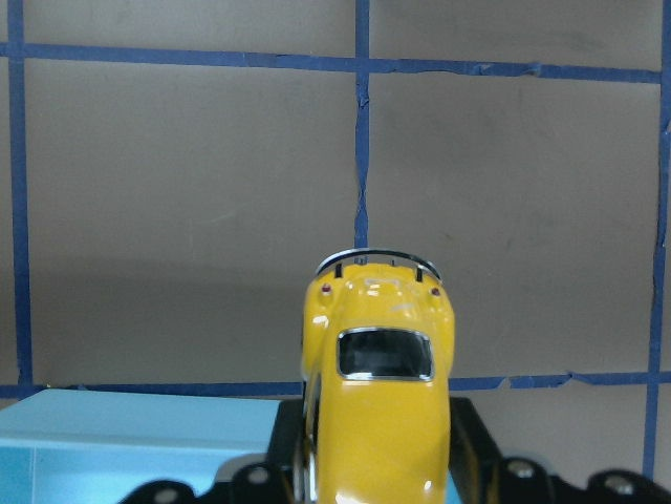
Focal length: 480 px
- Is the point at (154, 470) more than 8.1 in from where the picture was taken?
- Yes
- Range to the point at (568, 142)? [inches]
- 14.6 in, roughly.
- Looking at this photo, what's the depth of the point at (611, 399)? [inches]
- About 15.2 in from the camera.
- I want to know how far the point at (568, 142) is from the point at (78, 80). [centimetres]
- That's roughly 36.1 cm.
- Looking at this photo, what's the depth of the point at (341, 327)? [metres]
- Its depth is about 0.140 m.
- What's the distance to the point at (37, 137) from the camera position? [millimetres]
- About 337 mm from the camera.
